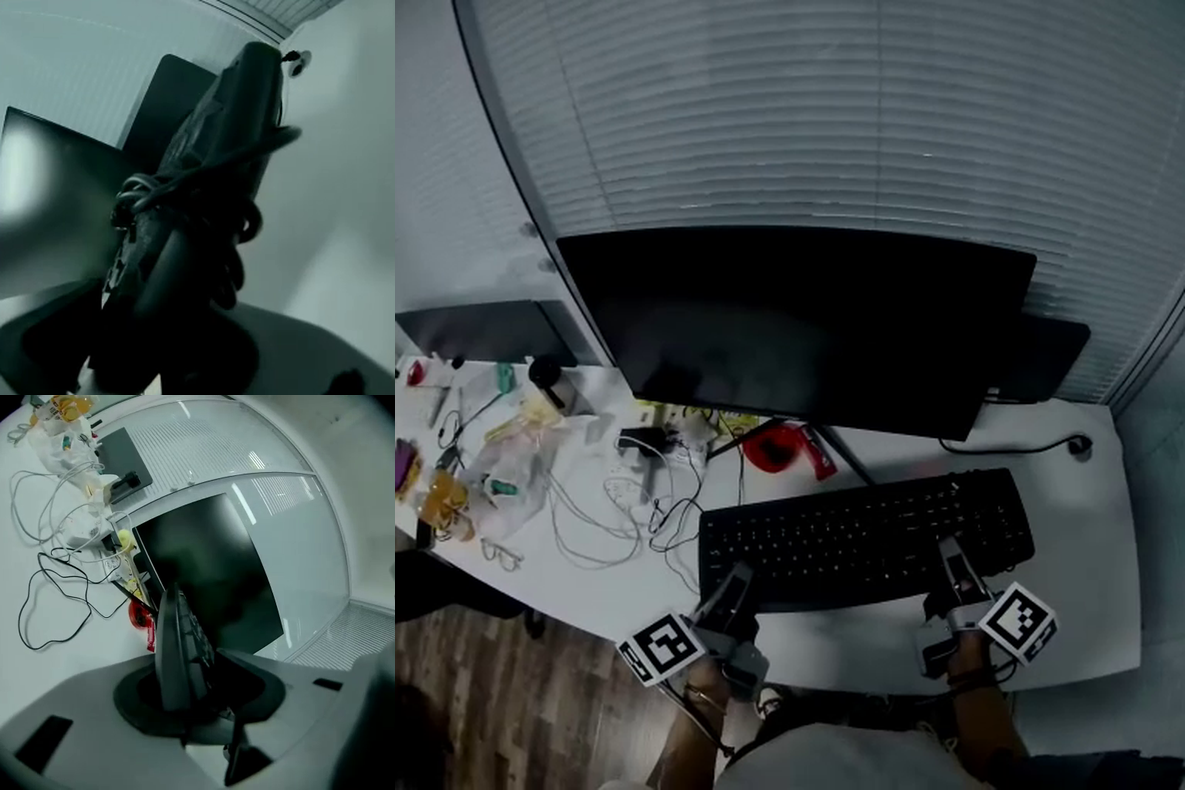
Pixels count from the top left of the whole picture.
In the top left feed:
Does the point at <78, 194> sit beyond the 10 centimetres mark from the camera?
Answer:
Yes.
